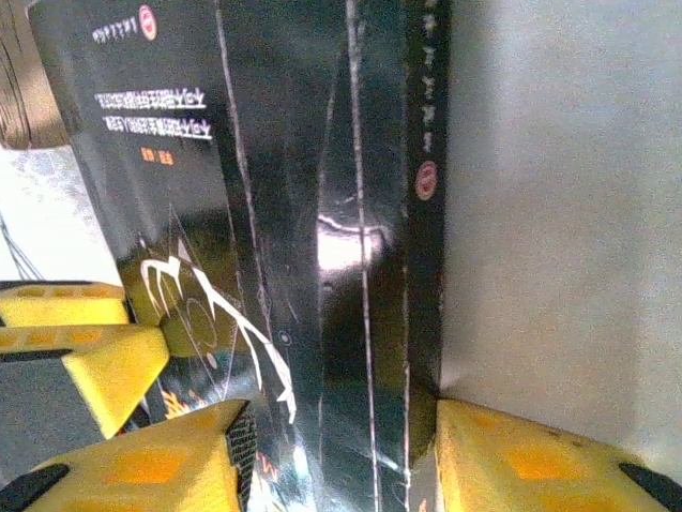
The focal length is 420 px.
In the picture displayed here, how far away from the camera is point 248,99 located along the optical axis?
0.071 m

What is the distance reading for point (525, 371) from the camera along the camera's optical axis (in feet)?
0.239

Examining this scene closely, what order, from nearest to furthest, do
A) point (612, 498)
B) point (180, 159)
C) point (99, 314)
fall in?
point (612, 498) → point (180, 159) → point (99, 314)

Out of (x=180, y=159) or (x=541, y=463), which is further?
(x=180, y=159)

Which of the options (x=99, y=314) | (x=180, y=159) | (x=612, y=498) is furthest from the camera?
(x=99, y=314)

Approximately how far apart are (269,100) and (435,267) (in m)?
0.039

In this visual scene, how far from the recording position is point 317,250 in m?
0.073

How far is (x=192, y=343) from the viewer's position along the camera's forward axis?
0.135 m

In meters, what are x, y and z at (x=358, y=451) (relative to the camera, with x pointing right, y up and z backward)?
(0.004, -0.041, -0.087)

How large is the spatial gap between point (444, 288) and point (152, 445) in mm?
58

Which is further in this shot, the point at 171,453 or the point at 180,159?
the point at 180,159

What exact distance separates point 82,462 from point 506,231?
0.249 ft

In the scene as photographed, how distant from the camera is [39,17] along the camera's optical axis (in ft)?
0.421

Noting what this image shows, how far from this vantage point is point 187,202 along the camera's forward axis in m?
0.100

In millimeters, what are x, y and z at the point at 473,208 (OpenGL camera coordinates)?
(22, 8, -69)

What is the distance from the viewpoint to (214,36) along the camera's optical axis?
72 millimetres

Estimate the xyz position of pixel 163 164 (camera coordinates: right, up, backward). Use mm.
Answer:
(-43, 22, -102)

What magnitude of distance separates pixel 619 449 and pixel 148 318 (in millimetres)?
154

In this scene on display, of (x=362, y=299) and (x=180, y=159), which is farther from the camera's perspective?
(x=180, y=159)

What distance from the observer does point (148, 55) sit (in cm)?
9.0

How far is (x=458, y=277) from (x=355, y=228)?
0.023m

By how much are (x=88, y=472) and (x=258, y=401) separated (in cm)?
5.4

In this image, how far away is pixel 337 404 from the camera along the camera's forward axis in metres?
0.086
